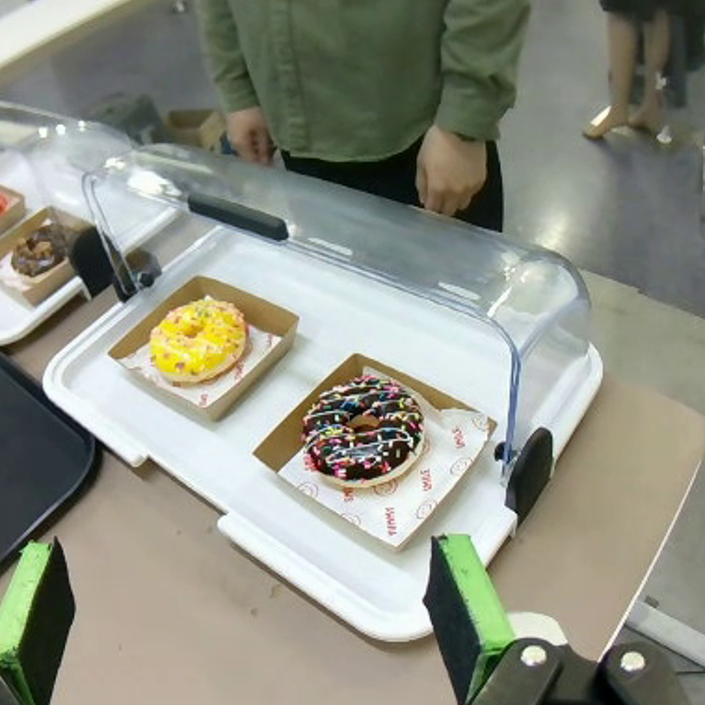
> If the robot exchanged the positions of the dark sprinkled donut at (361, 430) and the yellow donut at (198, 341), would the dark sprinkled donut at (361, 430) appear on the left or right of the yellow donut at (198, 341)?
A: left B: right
A
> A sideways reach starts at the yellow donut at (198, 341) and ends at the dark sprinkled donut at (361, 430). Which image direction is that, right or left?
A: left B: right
B
